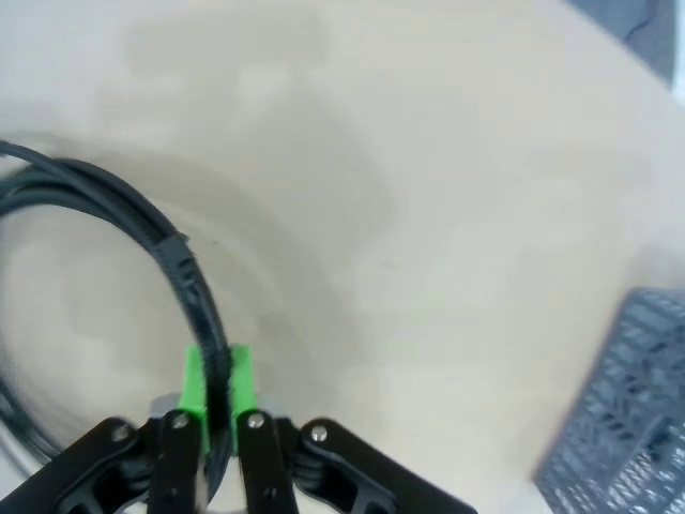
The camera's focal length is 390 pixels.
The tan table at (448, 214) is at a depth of 0.17 m.
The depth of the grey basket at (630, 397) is 0.21 m.
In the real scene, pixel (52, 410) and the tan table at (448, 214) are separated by 0.24 m, point to point.
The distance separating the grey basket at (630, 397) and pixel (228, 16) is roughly 0.32 m.
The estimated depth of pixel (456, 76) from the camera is 0.15 m.
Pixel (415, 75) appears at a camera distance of 0.15 m.
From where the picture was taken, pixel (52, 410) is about 0.17 m away.
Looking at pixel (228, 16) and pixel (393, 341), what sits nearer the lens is pixel (228, 16).
